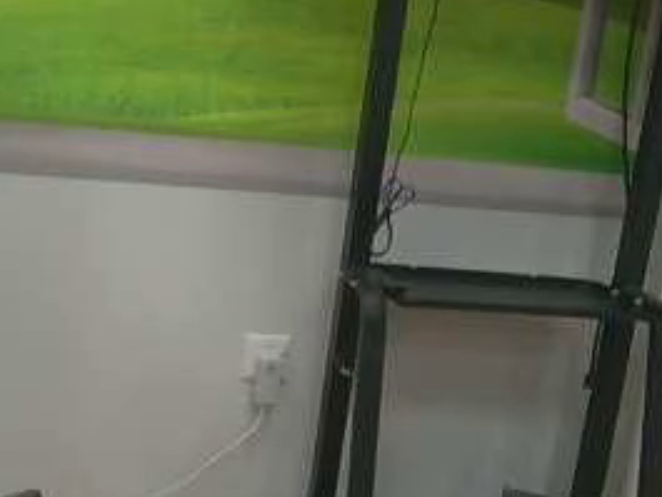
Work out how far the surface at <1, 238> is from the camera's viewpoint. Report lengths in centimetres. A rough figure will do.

The surface at <1, 238> sits 157cm from the camera.

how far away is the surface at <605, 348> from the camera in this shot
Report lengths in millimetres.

Along the camera's viewing axis, the surface at <605, 348> is 1829mm out.

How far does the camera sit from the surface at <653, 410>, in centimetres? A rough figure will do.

The camera sees the surface at <653, 410> at a depth of 169cm.

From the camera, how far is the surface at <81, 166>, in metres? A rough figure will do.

From the viewpoint of this photo, the surface at <81, 166> is 1.58m away.

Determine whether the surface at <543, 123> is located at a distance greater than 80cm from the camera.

yep

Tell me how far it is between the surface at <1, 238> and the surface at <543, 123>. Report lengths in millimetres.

Taking depth into account, the surface at <1, 238> and the surface at <543, 123> are 979mm apart.

